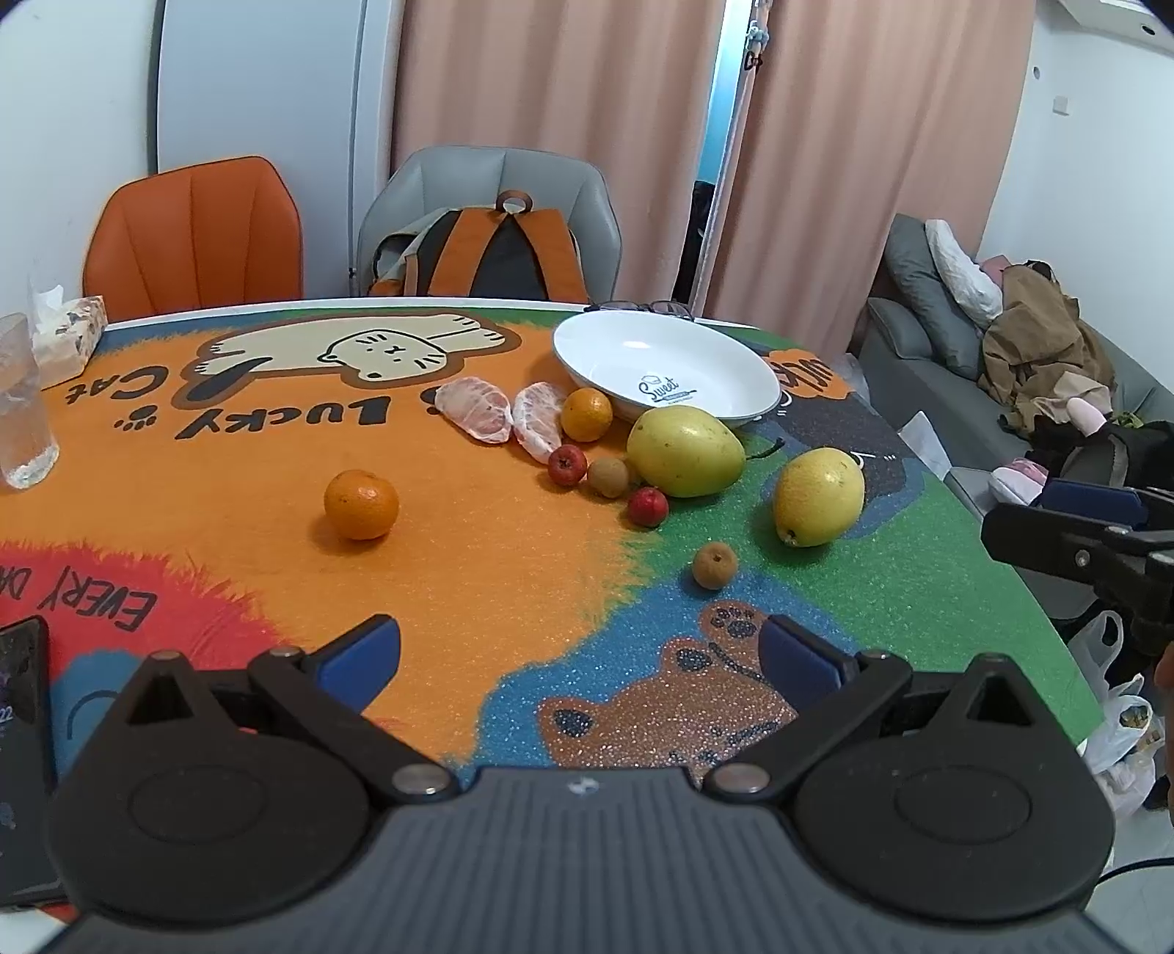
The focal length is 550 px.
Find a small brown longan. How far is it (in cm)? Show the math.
Location: (714, 566)
Opposite edges: (697, 585), (730, 548)
Span in pixels = sqrt((730 - 697)^2 + (585 - 548)^2) = 50 px
Physical span: about 2.9 cm
Depth = focal length * physical span / span in pixels = 550 * 2.9 / 50 = 31.9 cm
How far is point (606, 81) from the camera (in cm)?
129.3
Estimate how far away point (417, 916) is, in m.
0.04
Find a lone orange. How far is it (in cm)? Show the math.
Location: (362, 503)
Opposite edges: (361, 470), (361, 541)
Span in pixels = 541 - 470 = 71 px
Physical span: about 3.9 cm
Depth = focal length * physical span / span in pixels = 550 * 3.9 / 71 = 30.2 cm
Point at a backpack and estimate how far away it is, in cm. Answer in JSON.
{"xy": [485, 252], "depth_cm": 81.8}
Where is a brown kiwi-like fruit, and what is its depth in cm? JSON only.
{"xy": [607, 476], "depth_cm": 35.3}
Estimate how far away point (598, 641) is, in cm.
27.3
